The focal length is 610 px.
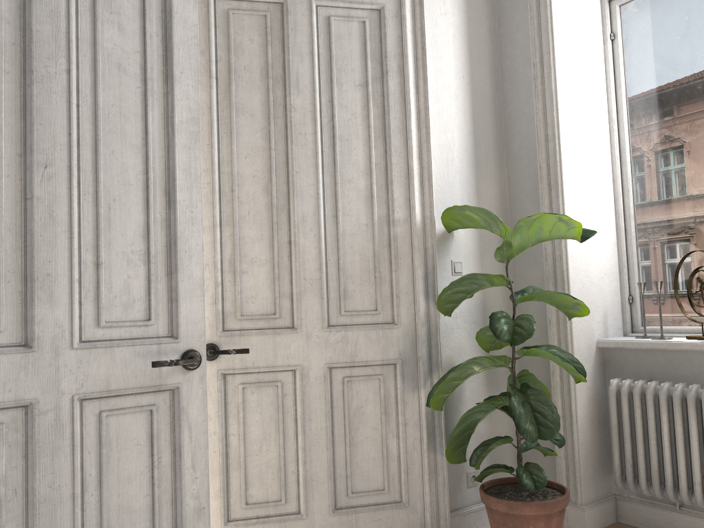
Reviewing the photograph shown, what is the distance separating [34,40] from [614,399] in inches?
115

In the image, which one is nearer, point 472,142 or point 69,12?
point 69,12

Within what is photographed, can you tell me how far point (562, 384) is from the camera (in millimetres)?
3130

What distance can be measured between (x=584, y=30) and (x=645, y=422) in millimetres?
2102

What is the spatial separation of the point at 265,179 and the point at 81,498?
5.08 ft

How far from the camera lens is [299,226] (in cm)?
289

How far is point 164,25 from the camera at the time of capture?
93.9 inches

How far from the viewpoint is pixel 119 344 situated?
217 centimetres

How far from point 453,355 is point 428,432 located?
407 millimetres

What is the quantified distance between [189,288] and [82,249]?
404 millimetres

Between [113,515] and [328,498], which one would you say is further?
[328,498]

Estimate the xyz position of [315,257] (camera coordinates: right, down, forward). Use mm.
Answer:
(-175, -56, 2900)

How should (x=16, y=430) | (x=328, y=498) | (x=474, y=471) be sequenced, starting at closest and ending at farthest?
(x=16, y=430), (x=328, y=498), (x=474, y=471)

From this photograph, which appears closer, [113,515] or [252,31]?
[113,515]

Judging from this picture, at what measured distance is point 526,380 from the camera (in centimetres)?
291

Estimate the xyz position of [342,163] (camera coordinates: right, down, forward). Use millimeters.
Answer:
(-45, -519, 2984)

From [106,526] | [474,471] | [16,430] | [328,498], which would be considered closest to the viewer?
[16,430]

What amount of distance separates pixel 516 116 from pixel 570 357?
4.60 ft

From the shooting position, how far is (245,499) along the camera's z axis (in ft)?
9.06

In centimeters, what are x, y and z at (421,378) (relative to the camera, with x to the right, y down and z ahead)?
(34, 53, 295)

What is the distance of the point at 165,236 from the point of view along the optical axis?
7.63 ft

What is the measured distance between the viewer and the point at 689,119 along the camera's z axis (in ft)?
10.2

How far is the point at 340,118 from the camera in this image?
2999mm
